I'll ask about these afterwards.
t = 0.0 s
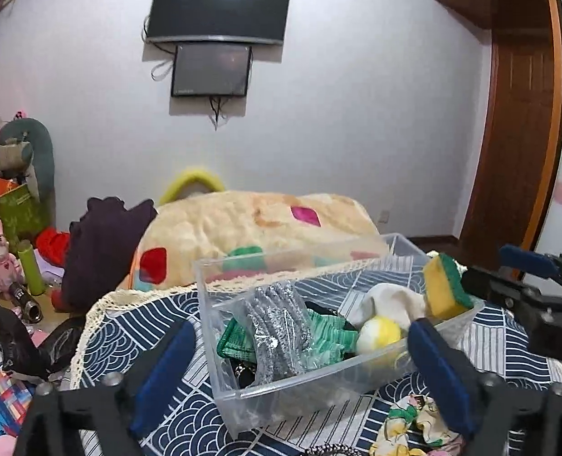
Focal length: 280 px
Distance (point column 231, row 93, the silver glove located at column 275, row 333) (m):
1.377
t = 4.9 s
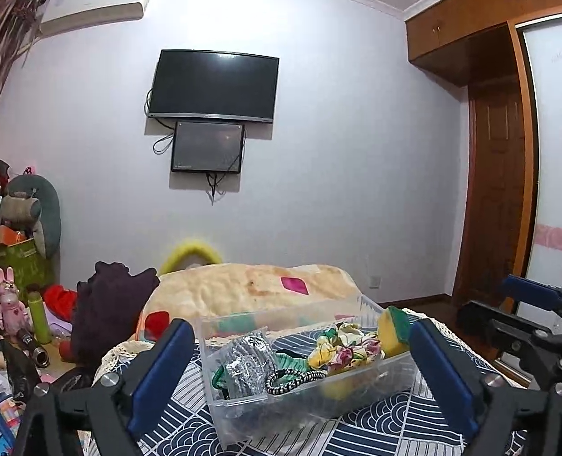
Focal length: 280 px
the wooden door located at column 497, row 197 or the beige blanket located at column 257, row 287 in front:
beige blanket
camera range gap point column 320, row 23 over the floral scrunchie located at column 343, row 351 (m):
1.312
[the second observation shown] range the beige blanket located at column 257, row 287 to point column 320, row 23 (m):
1.827
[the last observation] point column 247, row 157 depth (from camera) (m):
1.609
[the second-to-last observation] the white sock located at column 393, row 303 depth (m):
0.244
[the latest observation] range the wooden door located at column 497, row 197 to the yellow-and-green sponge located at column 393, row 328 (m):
2.166
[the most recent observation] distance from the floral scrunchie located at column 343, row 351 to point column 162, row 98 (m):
1.586
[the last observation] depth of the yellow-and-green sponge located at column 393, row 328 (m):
0.288
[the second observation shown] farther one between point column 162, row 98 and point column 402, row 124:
point column 402, row 124
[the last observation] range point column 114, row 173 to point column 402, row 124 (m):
1.987
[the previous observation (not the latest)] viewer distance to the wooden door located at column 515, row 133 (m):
1.463
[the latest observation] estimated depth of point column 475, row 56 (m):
1.374
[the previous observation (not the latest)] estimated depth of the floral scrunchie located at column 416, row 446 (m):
0.152
